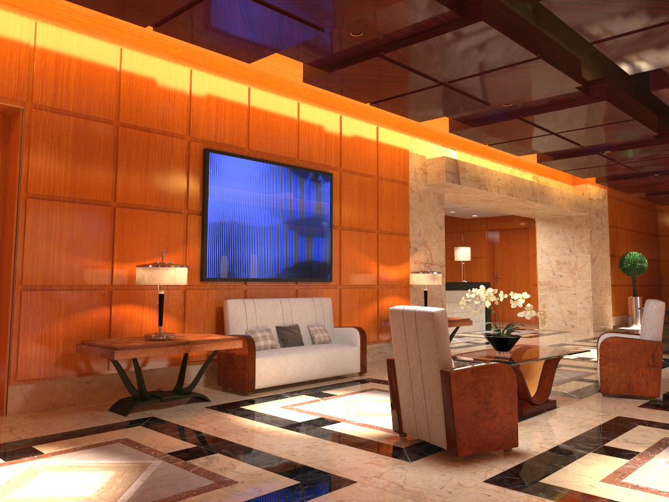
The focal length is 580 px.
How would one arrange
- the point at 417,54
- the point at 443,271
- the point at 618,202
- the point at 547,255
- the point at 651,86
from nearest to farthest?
the point at 417,54
the point at 651,86
the point at 443,271
the point at 547,255
the point at 618,202

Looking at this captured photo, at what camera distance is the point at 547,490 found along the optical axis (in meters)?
3.16

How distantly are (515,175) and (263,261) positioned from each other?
6.97 m

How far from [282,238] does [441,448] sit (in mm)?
3659

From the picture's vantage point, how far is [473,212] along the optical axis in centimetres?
1501

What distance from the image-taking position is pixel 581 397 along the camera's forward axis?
5.73 m

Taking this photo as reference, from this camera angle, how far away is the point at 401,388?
413 centimetres

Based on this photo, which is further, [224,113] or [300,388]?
[224,113]

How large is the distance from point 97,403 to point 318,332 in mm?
2520

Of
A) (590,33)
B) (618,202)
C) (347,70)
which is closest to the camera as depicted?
(590,33)

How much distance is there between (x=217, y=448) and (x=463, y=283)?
9.81 metres

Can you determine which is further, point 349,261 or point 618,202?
point 618,202

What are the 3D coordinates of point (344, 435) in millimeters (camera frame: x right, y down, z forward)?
(75, 1534, 4275)

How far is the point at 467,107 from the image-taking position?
7.15 m

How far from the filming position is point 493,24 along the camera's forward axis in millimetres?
4924

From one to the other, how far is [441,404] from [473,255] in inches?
548

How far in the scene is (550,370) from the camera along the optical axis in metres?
5.33

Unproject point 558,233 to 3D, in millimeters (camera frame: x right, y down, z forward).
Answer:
(5495, 127, 14175)

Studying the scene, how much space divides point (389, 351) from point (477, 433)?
4.91 m

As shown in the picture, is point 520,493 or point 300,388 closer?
point 520,493

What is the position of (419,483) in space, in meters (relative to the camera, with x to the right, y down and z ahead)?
(0.48, 1.44, 3.27)

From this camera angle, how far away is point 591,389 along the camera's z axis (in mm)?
6156

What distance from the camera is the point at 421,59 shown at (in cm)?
562
